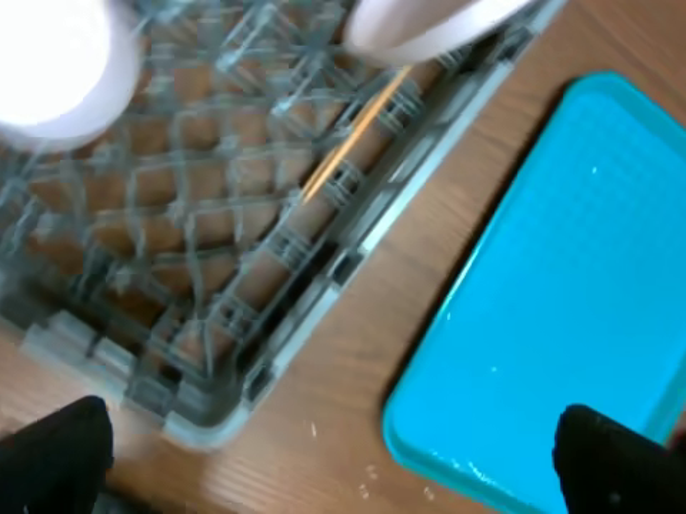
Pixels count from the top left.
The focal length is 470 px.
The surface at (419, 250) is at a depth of 420 millimetres.
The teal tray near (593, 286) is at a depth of 469 millimetres.
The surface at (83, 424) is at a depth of 84 millimetres.
